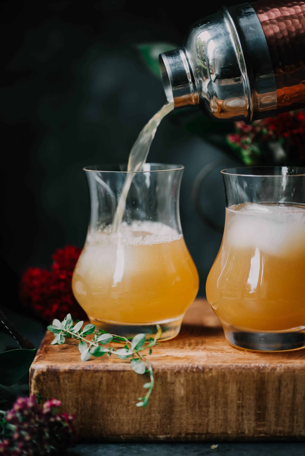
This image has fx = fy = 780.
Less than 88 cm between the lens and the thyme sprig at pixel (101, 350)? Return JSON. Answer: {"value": true}
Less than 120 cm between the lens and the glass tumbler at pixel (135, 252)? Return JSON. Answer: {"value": true}
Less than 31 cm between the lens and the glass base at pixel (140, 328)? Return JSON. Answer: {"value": false}
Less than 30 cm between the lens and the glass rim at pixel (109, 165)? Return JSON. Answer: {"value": false}
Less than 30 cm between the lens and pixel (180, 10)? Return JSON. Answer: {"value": false}
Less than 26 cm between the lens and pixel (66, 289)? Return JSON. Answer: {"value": false}
